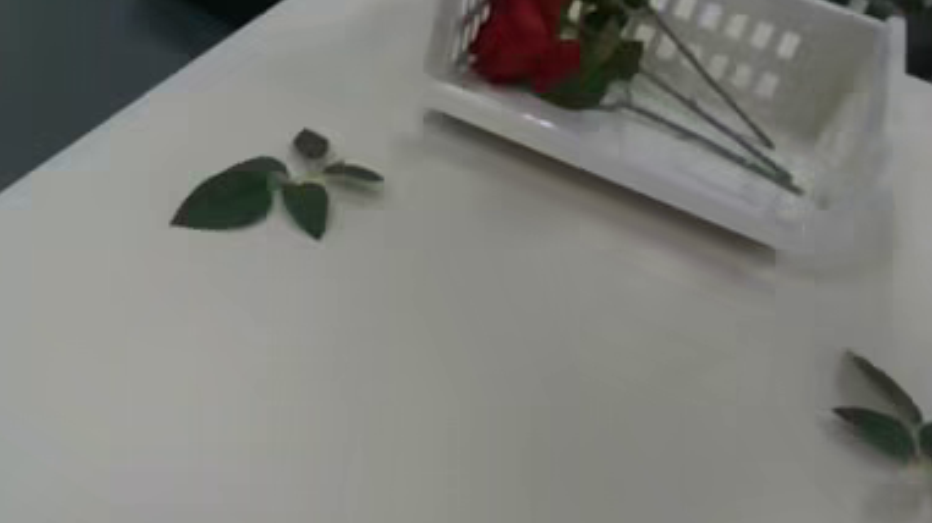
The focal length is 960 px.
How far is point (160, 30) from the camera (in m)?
2.358
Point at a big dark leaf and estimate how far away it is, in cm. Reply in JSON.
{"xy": [886, 436], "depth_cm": 62.6}
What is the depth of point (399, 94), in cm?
81.0
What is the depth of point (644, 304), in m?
0.679
